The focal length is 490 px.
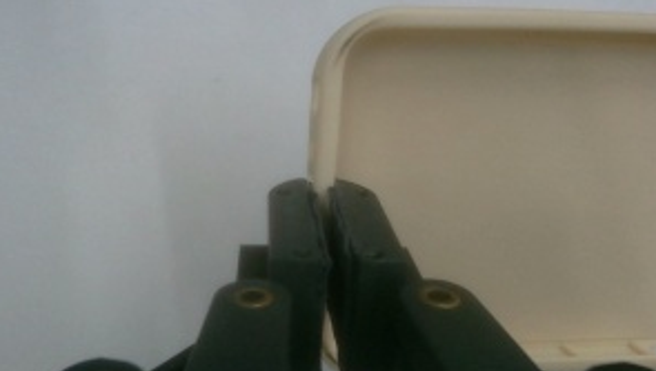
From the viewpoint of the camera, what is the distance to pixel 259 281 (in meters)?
0.08

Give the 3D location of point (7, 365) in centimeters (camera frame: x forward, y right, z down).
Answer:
(14.5, -10.4, 5.9)

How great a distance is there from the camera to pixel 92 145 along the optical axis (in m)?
0.18

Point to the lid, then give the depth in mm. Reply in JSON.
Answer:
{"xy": [537, 176], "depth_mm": 165}

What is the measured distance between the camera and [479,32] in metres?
0.15

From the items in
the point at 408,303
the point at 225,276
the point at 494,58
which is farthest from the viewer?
the point at 225,276

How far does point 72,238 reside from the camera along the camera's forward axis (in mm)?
167

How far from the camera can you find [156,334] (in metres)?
0.16

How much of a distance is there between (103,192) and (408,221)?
11.3 cm

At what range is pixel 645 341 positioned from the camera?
17.6cm

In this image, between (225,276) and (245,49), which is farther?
(245,49)

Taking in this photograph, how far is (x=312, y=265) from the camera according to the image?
0.08 m

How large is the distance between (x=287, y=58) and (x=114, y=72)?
7.9cm

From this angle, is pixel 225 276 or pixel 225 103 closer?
pixel 225 276

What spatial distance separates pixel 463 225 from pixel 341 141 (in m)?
0.05

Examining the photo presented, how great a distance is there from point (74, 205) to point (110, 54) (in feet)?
0.24

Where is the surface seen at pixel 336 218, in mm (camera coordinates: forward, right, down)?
(95, 1, 7)

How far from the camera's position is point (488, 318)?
6.9 centimetres
